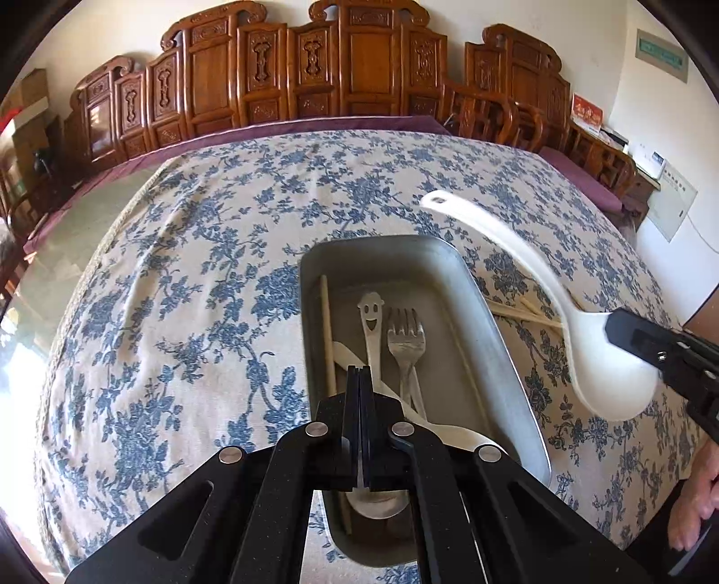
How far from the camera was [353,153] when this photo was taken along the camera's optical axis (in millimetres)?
434

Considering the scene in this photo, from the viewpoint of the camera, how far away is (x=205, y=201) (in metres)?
0.339

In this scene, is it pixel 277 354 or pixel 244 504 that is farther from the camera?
pixel 277 354

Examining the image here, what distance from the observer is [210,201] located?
13.30 inches

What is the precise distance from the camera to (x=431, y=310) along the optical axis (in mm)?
232

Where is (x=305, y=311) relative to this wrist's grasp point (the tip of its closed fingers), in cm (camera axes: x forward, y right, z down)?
(5.0, -3.5, -3.1)

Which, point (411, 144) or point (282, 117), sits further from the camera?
point (282, 117)

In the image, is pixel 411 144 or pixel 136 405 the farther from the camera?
pixel 411 144

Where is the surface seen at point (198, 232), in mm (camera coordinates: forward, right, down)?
(291, -198, -91)

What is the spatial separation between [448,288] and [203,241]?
273 mm

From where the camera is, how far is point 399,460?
0.232 ft

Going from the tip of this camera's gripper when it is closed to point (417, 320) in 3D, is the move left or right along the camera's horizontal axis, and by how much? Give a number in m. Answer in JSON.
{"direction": "right", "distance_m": 0.046}

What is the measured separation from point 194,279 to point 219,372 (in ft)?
0.374

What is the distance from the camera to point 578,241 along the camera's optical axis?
12.91 inches

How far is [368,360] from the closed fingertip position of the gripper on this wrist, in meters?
0.059

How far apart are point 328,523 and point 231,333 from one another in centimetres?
16.7

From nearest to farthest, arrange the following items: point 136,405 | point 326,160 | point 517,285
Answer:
point 136,405
point 517,285
point 326,160

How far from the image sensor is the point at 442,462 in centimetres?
6.3

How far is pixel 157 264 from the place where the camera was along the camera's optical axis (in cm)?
25.8

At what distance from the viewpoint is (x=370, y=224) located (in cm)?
30.6

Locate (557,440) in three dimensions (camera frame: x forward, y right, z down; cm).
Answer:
(16.0, 16.1, 10.8)

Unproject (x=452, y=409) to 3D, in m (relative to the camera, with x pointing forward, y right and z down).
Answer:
(0.181, 0.068, 0.075)

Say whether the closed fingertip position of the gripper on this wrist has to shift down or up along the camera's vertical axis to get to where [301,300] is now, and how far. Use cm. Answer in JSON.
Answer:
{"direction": "up", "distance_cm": 3.8}

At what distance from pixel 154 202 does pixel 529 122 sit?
3.469 feet

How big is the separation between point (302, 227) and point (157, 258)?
0.184m

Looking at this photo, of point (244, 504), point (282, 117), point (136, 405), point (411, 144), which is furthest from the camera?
point (282, 117)

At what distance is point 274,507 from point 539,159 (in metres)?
0.851
